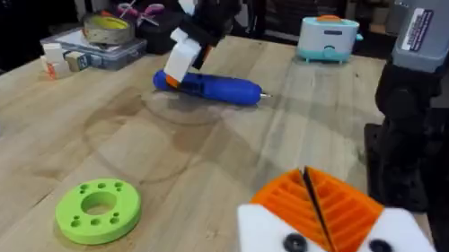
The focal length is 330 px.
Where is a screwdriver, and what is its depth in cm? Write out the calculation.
Location: (236, 91)
Endpoints: (152, 80), (268, 95)
Size in pixels = √((268 − 152)² + (95 − 80)²) = 117 px
Real size ≈ 22.1 cm
Depth = focal length × real size / size in pixels = 330 × 22.1 / 117 = 62.3 cm
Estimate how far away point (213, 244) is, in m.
0.351
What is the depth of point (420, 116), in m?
0.401
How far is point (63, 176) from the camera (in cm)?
42.2
